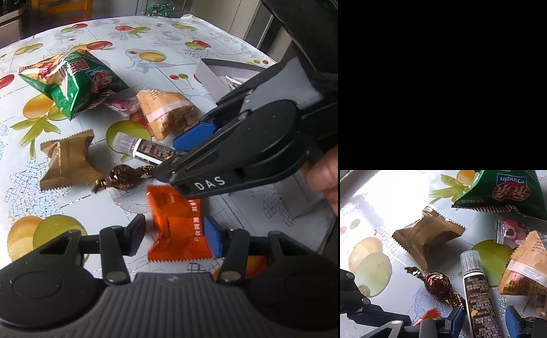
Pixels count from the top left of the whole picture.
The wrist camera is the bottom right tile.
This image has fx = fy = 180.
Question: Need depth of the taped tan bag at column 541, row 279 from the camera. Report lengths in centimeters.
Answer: 12.8

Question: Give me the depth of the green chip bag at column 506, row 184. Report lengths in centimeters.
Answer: 17.1

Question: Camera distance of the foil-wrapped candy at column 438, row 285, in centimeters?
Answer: 17.7

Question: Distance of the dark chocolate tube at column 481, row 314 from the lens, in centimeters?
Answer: 15.0

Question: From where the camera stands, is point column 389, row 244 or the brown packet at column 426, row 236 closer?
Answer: brown packet at column 426, row 236

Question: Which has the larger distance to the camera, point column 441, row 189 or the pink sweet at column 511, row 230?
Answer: point column 441, row 189

